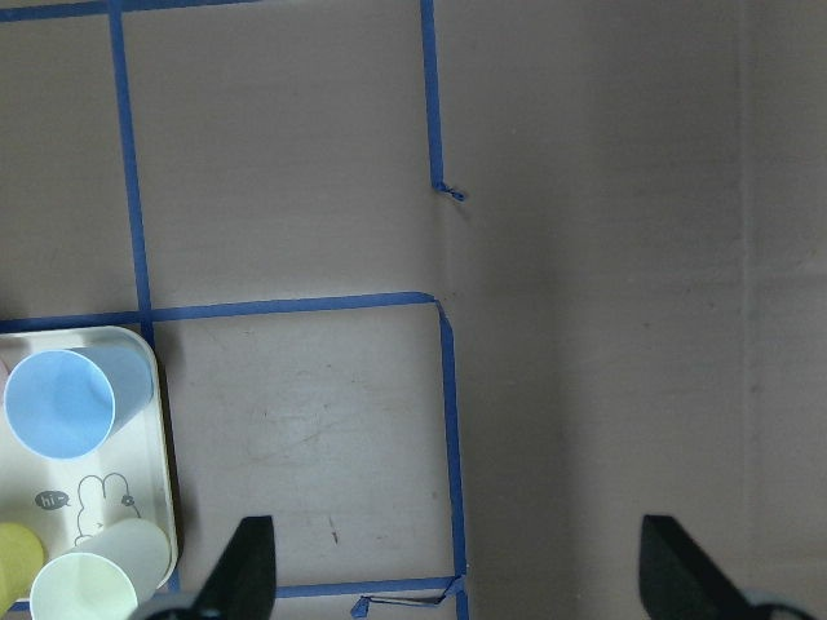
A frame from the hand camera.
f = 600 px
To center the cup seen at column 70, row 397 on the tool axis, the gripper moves 27.8 centimeters left and 3.9 centimeters down.
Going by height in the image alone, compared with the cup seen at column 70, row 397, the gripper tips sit lower.
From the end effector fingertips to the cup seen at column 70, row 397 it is 40.8 centimeters.
